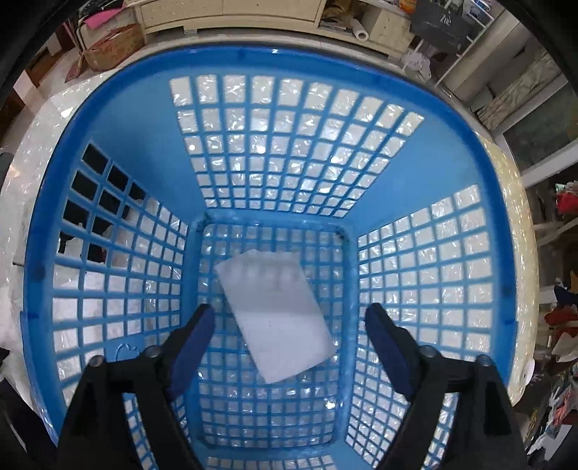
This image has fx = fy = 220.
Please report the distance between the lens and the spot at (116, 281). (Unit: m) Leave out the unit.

0.158

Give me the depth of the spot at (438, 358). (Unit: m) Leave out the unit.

0.064

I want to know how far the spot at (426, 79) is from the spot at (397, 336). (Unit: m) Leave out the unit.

1.806

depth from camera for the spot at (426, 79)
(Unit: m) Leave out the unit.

1.014

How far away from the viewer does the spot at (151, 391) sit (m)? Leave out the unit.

0.048

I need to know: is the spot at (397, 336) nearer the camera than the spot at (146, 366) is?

Nope.

